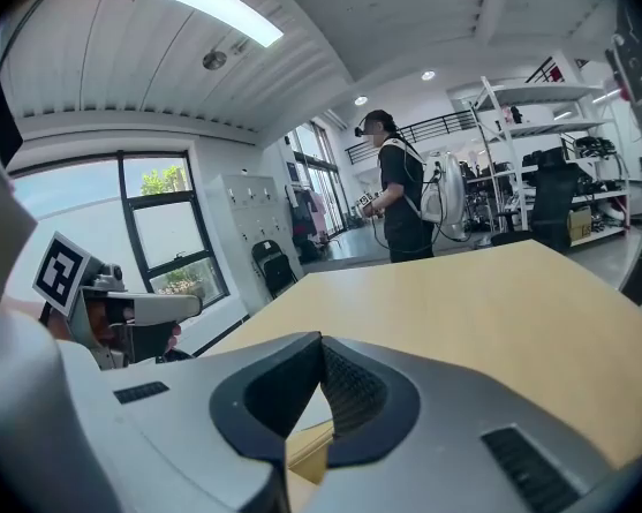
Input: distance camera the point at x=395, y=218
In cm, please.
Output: roughly 93.8 cm
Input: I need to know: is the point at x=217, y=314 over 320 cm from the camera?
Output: no
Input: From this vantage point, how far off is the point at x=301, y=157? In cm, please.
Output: roughly 390.8 cm
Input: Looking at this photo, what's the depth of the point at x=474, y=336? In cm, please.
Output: roughly 22.5 cm
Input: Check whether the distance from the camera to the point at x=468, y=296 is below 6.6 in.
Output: no
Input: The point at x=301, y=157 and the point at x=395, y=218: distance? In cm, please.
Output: roughly 381.5 cm
